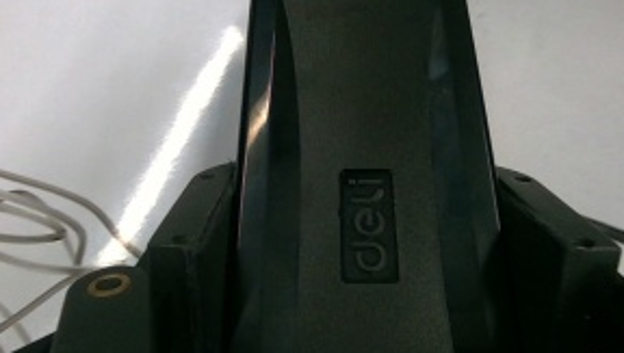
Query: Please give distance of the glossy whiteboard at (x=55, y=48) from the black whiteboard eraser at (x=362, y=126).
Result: 0.099 m
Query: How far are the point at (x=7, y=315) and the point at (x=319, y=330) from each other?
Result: 0.076 m
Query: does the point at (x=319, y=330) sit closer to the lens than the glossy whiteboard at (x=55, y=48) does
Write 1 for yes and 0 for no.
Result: 1
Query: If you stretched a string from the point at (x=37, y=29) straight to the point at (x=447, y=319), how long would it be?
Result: 0.134 m
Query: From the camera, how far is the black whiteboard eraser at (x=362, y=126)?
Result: 0.083 m
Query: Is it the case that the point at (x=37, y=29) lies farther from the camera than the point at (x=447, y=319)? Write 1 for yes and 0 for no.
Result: 1
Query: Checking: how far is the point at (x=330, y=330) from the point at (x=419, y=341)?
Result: 0.013 m
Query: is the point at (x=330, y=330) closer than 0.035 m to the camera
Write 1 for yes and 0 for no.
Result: 0
